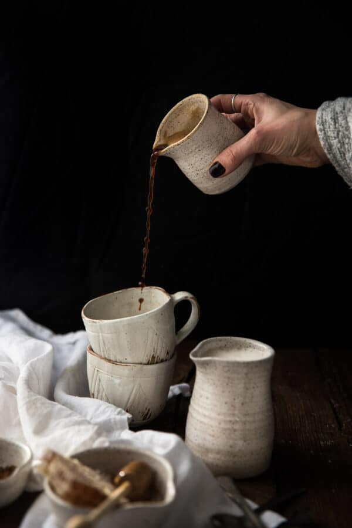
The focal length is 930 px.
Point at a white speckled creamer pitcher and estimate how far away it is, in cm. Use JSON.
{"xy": [232, 406], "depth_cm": 89.3}
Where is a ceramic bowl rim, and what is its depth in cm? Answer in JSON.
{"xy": [129, 505], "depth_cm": 75.7}
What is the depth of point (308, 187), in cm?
126.3
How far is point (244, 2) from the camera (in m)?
1.218
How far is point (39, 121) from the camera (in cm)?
127.8
